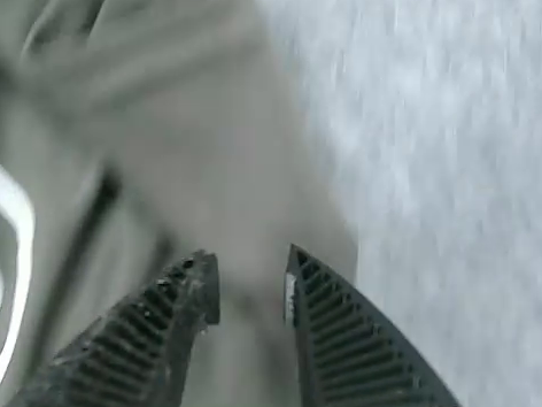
Operator: Estimate how far from the lens pixel column 291, row 35 is.
a) 7.4 in
b) 5.2 in
Robot: a
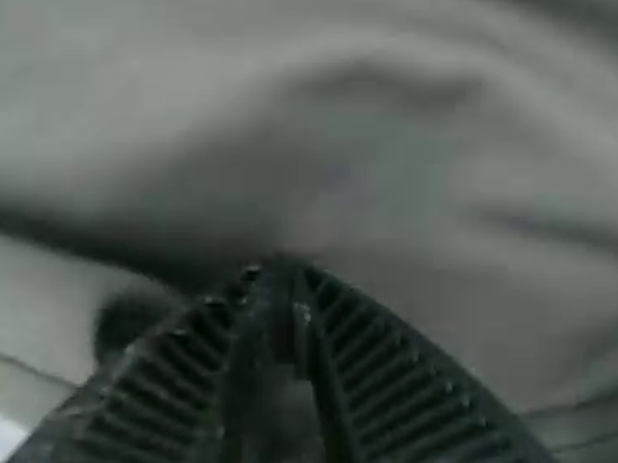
Operator: Estimate how far from the lens pixel column 36, row 74 is.
a) 2.5 in
b) 24.2 in
c) 11.3 in
d) 5.3 in
Robot: d
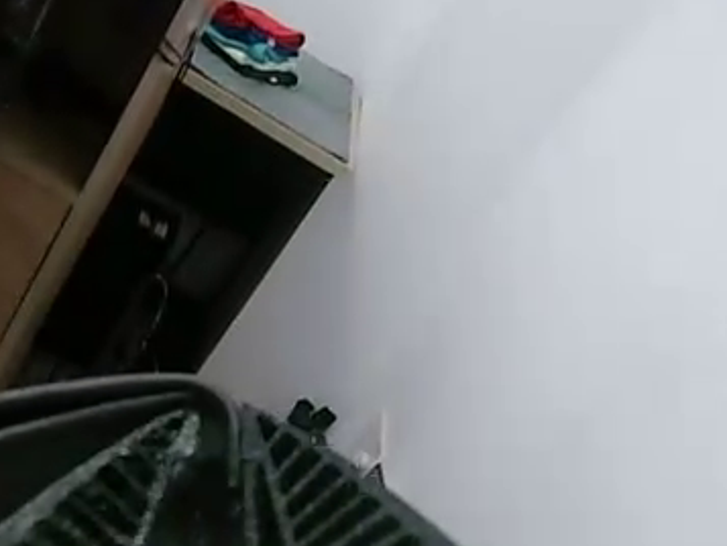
Operator: Estimate how far from the lens pixel column 78, row 62 is.
a) 74.9 in
b) 38.9 in
Robot: b
